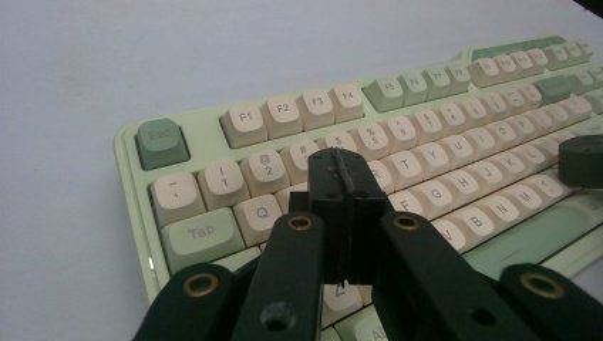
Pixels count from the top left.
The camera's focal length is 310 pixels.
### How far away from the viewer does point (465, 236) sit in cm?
About 13.5 centimeters

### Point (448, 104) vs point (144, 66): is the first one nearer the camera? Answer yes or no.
Yes

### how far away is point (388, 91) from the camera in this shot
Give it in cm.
About 17.2 centimeters

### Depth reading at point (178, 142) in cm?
About 12.8 centimeters

